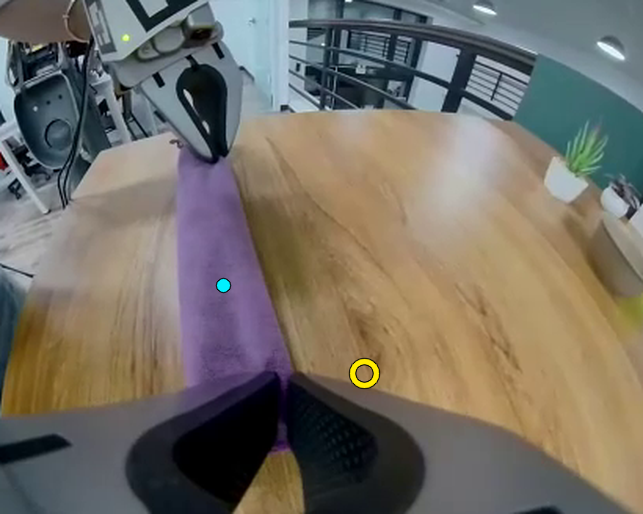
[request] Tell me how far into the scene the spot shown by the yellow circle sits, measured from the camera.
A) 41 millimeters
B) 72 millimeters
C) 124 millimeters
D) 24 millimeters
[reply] C
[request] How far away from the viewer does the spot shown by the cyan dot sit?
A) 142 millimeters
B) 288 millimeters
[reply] A
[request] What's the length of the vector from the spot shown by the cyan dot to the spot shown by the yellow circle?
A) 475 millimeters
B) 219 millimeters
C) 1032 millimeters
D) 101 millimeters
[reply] D
